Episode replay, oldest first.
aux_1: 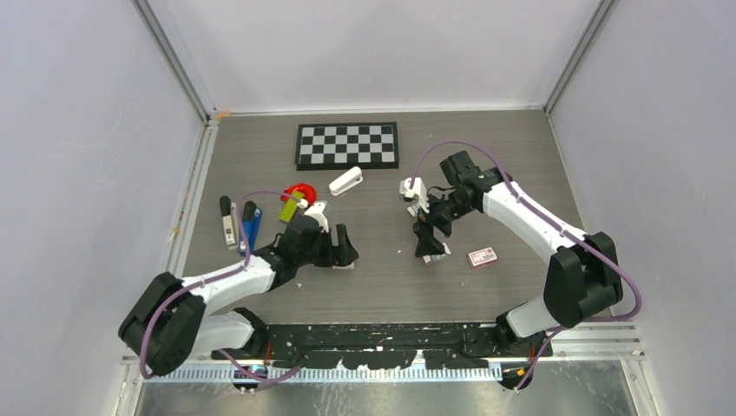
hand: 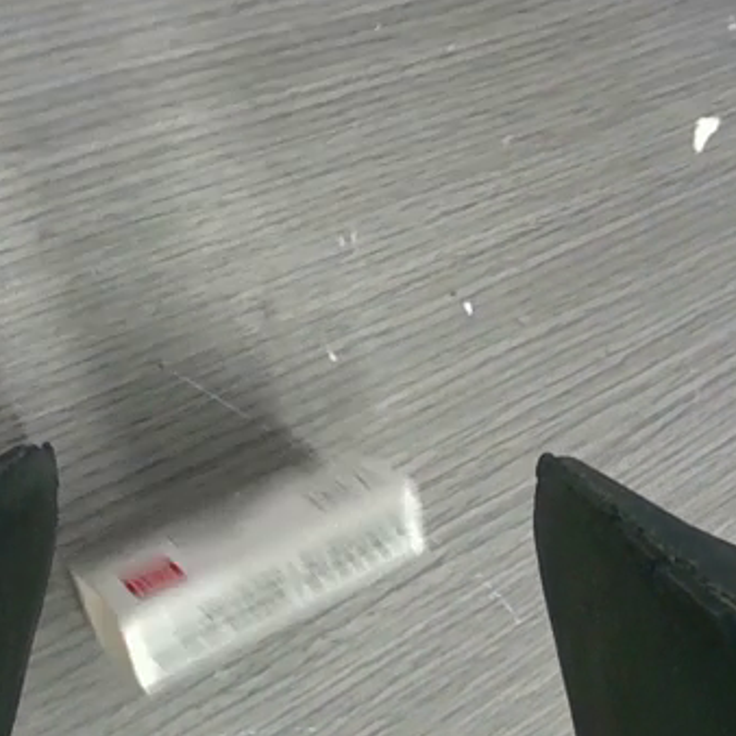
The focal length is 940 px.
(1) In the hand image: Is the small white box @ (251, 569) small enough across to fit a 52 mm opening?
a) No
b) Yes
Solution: b
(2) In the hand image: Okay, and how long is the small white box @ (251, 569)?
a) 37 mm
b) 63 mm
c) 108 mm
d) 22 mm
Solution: b
